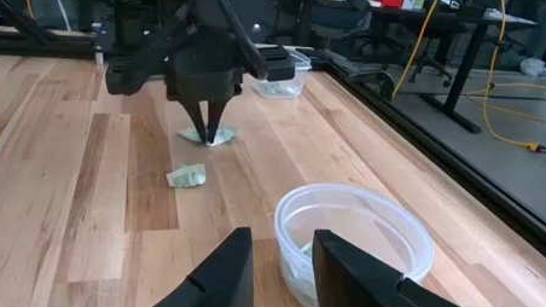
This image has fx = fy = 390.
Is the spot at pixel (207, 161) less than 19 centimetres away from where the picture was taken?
No
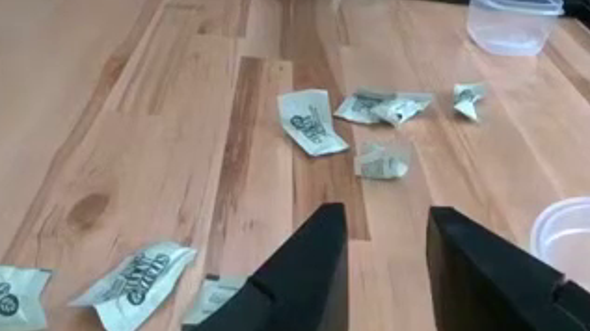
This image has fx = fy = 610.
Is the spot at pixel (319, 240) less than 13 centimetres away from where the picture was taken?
Yes
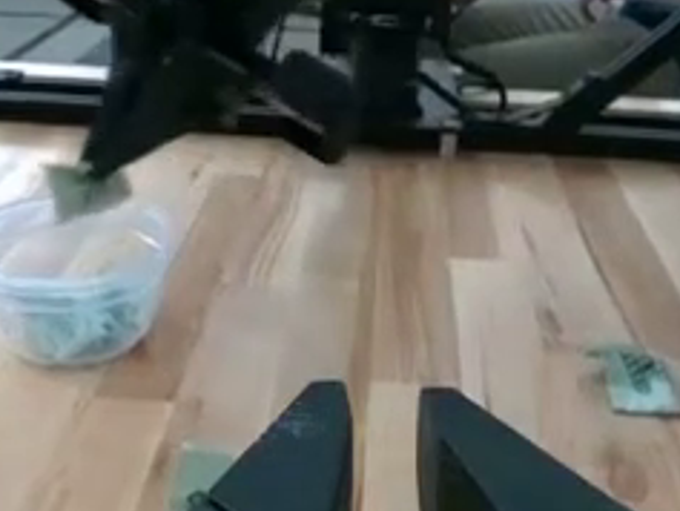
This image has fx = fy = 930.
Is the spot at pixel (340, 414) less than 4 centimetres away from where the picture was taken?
No
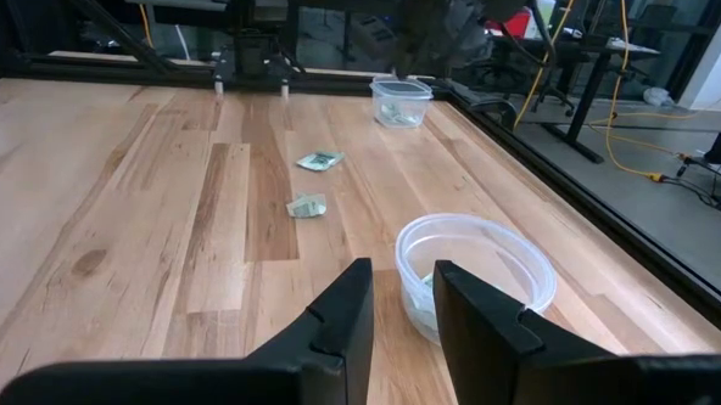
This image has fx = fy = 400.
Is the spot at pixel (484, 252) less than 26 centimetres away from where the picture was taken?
No
